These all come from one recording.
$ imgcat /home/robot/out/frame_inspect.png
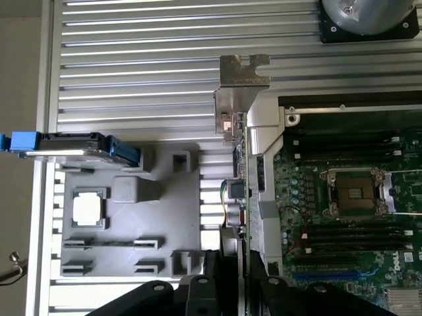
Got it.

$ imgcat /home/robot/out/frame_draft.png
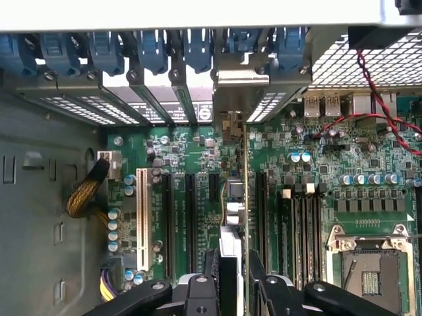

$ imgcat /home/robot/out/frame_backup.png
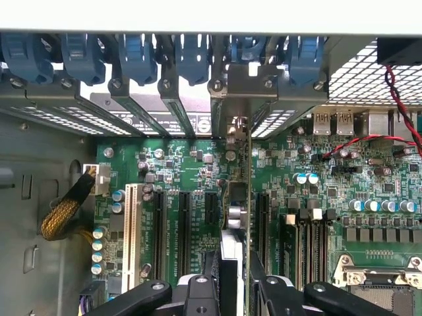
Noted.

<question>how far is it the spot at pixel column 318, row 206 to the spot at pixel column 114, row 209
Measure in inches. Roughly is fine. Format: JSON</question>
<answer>{"result_in": 6}</answer>
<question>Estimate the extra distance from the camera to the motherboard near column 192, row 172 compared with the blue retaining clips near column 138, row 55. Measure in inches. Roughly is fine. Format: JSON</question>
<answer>{"result_in": 5}</answer>
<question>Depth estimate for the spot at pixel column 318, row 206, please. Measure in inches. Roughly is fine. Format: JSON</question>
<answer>{"result_in": 8}</answer>
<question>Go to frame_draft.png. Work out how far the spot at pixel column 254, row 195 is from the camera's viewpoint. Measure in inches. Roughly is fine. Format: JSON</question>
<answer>{"result_in": 9}</answer>
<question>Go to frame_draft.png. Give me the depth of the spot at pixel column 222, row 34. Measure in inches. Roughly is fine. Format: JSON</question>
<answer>{"result_in": 5}</answer>
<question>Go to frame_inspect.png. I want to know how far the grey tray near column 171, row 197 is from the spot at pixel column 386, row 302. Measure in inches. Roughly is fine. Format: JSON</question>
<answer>{"result_in": 14}</answer>
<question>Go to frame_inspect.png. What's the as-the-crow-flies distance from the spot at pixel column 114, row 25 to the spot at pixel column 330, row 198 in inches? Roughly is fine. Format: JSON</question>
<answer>{"result_in": 18}</answer>
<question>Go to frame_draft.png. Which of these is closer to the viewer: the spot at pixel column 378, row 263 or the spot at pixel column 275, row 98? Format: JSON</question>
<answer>{"result": "spot at pixel column 275, row 98"}</answer>
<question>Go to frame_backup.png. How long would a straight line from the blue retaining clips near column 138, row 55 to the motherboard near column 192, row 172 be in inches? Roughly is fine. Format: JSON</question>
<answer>{"result_in": 5}</answer>
